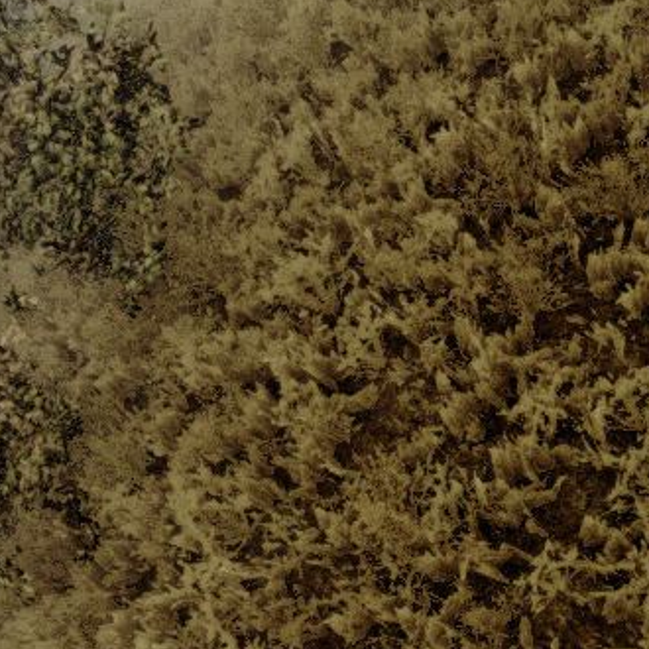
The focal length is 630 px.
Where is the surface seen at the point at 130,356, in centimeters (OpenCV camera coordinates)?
(-181, 30, 562)

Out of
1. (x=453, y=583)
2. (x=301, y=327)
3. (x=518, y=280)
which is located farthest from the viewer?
(x=301, y=327)

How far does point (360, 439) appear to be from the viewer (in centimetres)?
437

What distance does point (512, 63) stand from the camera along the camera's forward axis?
5.14 meters

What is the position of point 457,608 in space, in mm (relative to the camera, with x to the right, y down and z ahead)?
(696, 1548, 3433)

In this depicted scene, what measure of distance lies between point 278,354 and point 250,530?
1314 mm

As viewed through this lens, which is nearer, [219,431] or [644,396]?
[644,396]

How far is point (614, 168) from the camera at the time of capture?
155 inches

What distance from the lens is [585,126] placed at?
15.1ft

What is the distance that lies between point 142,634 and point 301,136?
4.31m

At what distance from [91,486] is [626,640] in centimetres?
376

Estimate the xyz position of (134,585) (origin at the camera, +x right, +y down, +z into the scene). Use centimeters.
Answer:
(-150, 207, 461)

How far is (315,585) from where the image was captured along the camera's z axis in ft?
12.9

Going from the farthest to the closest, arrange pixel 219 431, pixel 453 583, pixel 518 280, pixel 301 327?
pixel 301 327, pixel 219 431, pixel 518 280, pixel 453 583

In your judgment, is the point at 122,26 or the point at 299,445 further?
the point at 122,26

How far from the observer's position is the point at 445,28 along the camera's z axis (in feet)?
19.2

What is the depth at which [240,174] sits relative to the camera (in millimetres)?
6209

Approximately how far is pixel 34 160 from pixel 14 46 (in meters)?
0.73

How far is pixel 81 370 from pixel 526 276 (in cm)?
425

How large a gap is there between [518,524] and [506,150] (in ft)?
7.50

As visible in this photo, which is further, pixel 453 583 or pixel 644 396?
pixel 644 396

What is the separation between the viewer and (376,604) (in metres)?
3.34

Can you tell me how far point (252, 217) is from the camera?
19.7 ft
